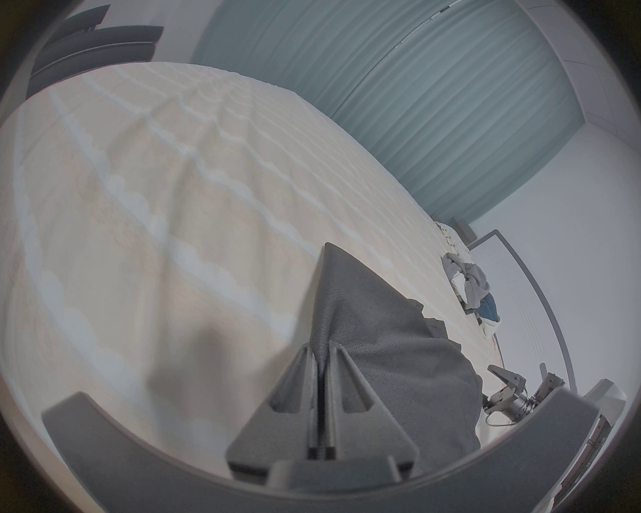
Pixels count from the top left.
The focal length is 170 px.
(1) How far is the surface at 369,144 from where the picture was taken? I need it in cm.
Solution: 125.6 cm
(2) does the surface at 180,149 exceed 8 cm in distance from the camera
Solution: yes
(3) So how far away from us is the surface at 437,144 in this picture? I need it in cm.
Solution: 110.4 cm
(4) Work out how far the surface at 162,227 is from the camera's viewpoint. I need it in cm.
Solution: 8.4 cm
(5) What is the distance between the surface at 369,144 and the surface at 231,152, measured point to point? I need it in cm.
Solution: 145.9 cm
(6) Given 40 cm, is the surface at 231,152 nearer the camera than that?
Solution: yes
